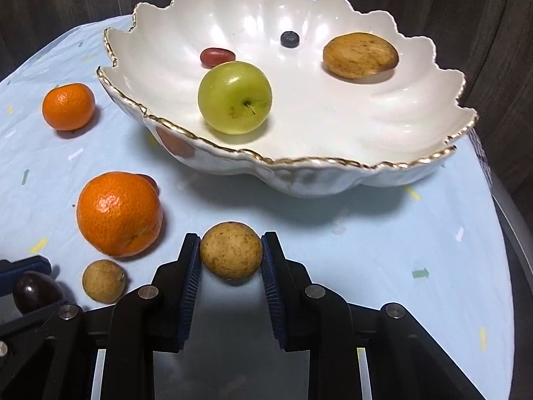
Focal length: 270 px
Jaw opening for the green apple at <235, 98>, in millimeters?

About 46 mm.

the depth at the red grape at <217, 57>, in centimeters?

About 23.4 cm.

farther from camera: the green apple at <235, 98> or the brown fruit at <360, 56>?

The brown fruit.

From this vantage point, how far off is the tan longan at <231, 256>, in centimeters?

About 10.6 cm.

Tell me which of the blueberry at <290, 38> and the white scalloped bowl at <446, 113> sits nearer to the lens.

The white scalloped bowl.

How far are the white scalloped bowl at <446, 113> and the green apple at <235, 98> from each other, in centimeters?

About 15.3 cm.

